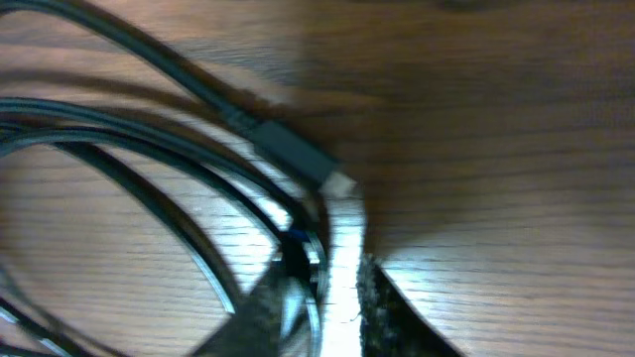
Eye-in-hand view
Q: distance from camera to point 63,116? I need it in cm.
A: 9.5
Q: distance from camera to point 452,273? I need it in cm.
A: 9.5
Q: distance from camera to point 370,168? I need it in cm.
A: 8.7
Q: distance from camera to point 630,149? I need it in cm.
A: 7.5
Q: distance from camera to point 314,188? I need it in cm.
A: 9.2
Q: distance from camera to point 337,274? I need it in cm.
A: 10.0
